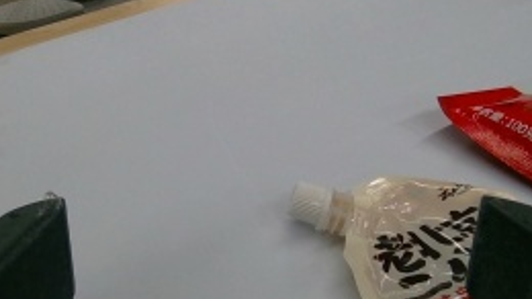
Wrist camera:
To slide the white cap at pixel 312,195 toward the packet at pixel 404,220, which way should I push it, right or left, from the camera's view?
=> right
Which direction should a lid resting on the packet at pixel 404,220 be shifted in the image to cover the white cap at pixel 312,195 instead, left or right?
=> left
